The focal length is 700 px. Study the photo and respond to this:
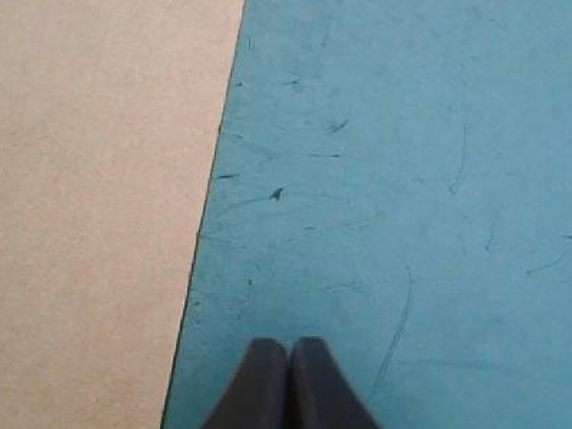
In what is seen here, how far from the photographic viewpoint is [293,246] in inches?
9.65

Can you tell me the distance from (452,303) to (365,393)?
4.3 cm

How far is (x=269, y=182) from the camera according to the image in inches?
9.80

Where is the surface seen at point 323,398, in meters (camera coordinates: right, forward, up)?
(0.005, 0.097, -0.025)

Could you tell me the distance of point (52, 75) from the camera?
0.25 m

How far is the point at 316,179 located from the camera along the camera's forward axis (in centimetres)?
25.0

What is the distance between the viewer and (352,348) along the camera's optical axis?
0.24 meters

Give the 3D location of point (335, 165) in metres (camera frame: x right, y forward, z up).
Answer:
(0.018, 0.251, 0.018)

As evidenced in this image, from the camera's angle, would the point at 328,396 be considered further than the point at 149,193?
No

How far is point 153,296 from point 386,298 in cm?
7.9

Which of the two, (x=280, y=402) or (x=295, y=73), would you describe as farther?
(x=295, y=73)

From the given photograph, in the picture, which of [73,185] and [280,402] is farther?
[73,185]

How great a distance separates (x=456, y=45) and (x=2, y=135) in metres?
0.17

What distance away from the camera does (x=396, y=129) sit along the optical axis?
0.25 metres

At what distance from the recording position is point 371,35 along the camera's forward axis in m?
0.26

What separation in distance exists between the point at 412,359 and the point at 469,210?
0.06m

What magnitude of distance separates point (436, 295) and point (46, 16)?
6.76 inches

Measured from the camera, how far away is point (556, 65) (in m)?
0.26

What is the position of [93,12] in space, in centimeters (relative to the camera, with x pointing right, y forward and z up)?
(-7.0, 25.8, 7.4)

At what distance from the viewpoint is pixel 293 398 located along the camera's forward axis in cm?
9.9

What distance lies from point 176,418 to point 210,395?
1.3 cm
